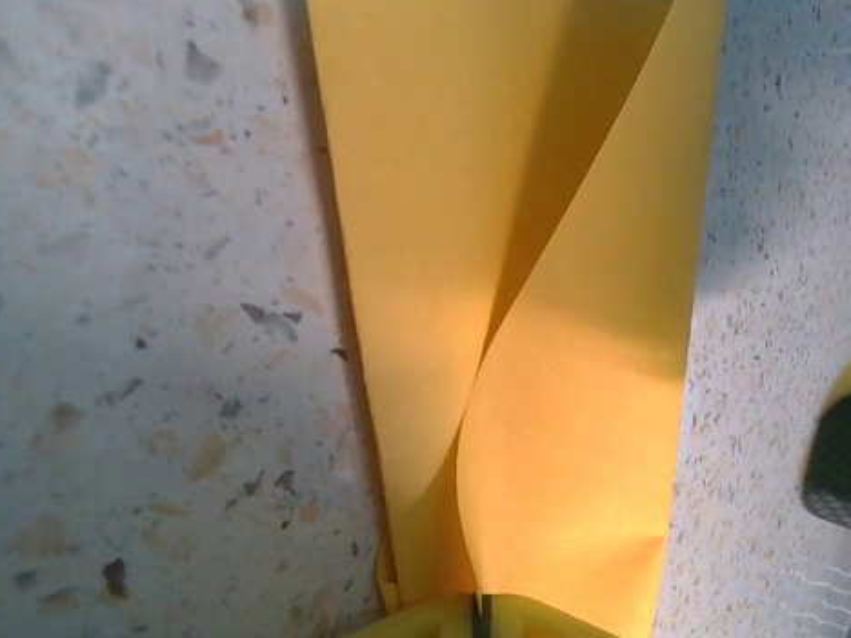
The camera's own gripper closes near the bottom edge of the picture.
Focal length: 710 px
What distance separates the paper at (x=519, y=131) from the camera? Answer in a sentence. In camera coordinates, the paper has a depth of 0.087 m.
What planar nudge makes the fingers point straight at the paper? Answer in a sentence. The end effector points straight at the paper after shifting 0.004 m to the right and 0.060 m up.
